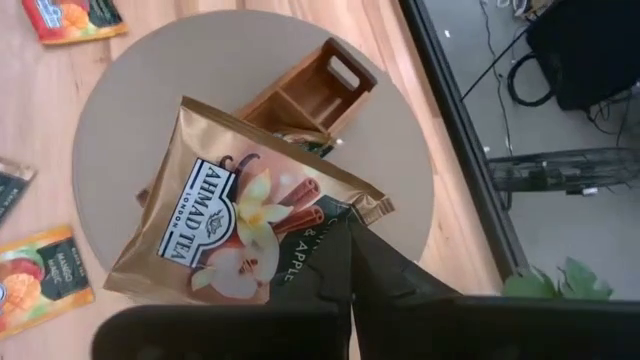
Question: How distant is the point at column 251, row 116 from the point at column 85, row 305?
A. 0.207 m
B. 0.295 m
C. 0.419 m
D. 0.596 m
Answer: A. 0.207 m

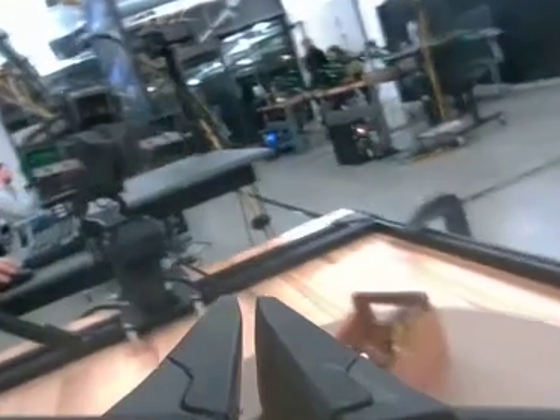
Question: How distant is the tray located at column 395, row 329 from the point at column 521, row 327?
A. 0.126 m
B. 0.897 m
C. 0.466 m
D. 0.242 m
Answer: A. 0.126 m

